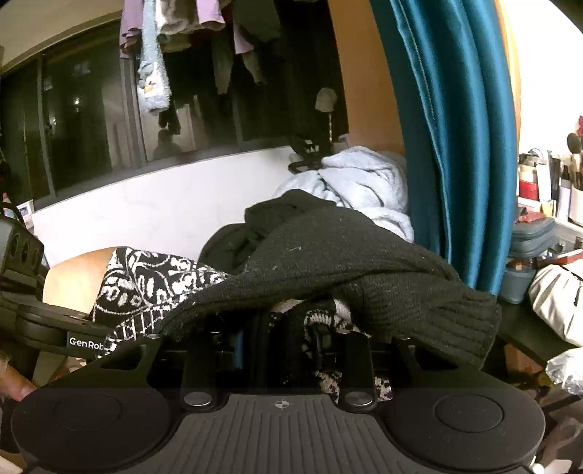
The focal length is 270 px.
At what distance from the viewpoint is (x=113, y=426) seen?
4.2 centimetres

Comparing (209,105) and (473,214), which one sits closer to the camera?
(473,214)

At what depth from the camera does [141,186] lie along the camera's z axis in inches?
60.56

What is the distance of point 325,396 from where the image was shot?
0.200 ft

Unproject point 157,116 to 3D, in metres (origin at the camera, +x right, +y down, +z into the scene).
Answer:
(-0.754, -0.853, 1.394)

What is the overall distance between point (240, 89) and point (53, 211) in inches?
57.79

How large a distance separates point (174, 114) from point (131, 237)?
83.9 centimetres

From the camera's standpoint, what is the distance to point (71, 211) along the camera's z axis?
4.557 feet

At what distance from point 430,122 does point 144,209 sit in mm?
1702

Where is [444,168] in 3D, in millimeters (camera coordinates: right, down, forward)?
(230, -124, 325)

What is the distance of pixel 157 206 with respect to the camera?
1631mm

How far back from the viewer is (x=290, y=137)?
171.0 cm

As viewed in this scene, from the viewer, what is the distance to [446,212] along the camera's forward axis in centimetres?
34.5

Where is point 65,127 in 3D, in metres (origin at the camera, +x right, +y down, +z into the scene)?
(-1.376, -0.817, 1.183)

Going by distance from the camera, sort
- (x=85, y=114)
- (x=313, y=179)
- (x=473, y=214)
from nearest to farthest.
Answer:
(x=473, y=214), (x=313, y=179), (x=85, y=114)

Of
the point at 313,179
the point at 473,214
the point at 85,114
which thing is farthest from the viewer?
the point at 85,114

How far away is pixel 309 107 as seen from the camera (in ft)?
5.280

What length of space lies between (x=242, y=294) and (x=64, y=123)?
1.941 metres

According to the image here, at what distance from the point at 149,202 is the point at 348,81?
1.446 m

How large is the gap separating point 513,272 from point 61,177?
7.107ft

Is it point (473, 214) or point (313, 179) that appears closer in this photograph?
point (473, 214)

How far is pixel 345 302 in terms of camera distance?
9.6cm

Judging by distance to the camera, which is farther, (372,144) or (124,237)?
(124,237)
